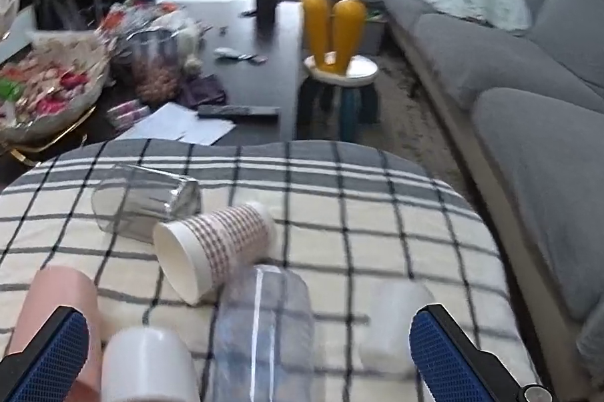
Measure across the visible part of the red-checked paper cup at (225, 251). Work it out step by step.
Physical span: about 10.3 cm
Edge pixels: (161, 268), (274, 240)
Apparent span = sqrt((274 - 161)^2 + (268 - 240)^2) = 116 px
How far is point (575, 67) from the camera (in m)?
1.131
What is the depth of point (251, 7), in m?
1.457
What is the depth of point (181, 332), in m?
0.327
